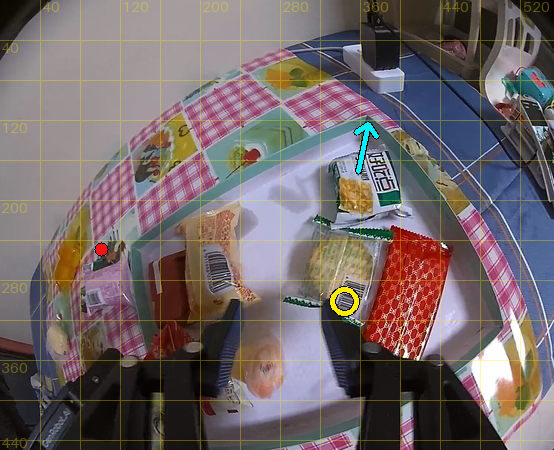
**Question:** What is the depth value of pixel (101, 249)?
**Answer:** 280 mm.

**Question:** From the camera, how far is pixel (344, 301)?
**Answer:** 146 mm.

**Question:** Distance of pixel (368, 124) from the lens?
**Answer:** 200 mm.

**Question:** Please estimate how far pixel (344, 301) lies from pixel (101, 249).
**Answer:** 359 mm.

